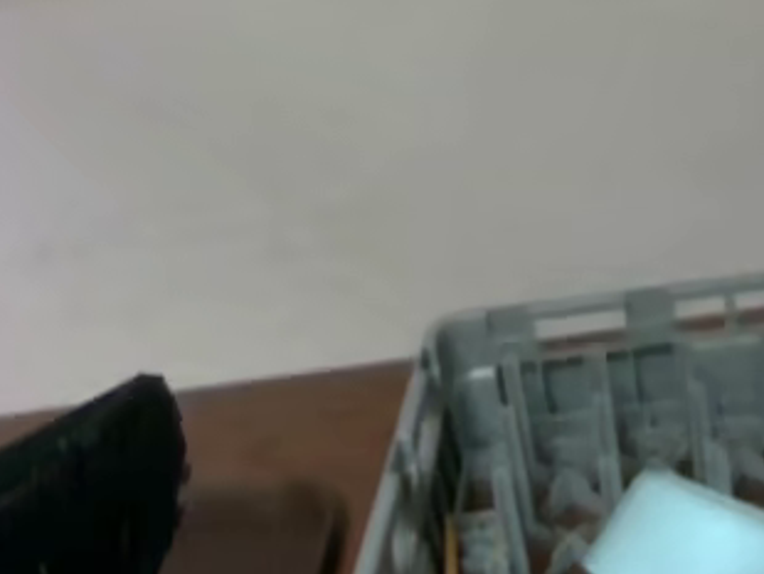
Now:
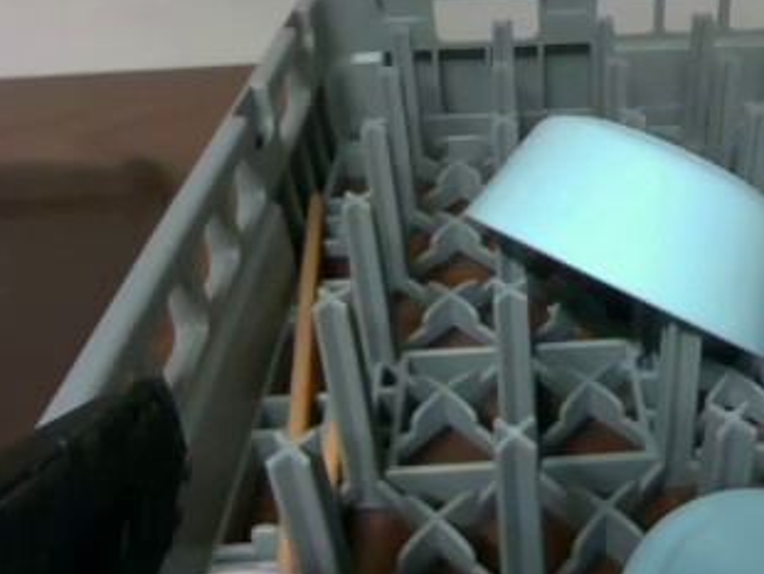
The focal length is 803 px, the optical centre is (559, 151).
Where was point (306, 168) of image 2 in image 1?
[440, 489]
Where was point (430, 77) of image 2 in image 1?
[536, 384]
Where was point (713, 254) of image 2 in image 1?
out of view
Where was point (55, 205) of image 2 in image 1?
[230, 528]
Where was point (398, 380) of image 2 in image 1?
out of view
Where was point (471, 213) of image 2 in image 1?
[588, 568]
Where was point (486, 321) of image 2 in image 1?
out of view
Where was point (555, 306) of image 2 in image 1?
out of view
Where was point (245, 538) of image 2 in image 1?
out of view
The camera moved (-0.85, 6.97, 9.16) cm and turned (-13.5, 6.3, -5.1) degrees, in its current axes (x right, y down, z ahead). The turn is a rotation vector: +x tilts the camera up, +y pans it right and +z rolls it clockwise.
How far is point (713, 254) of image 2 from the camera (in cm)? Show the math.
Match in image 1: out of view, so can't triangulate
Depth: about 24.0 cm
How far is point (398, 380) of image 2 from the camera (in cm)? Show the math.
Match in image 1: out of view, so can't triangulate
Depth: about 30.8 cm
